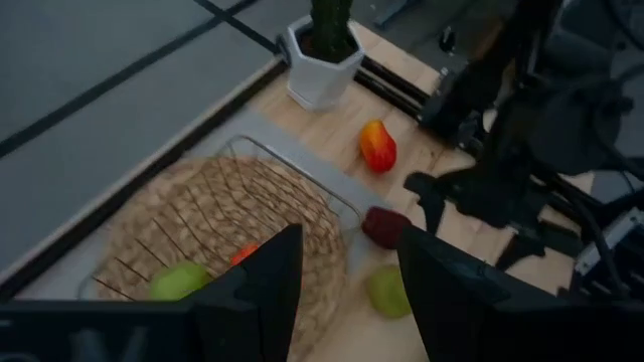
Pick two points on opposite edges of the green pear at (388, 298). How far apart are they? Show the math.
Physical size ~ 7.5 cm
Edges: (380, 268), (394, 317)
Size in the image = sqrt((394 - 380)**2 + (317 - 268)**2) = 51 px
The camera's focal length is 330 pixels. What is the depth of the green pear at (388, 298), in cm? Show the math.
Distance from the camera = focal length * physical size / size in the image = 330 * 7.5 / 51 = 48.5 cm
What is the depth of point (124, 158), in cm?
142.3
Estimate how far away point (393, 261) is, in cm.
57.6
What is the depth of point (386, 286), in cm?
49.1
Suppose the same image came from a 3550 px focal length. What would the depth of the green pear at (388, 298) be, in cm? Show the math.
Distance from the camera = focal length * physical size / size in the image = 3550 * 7.5 / 51 = 522.1 cm
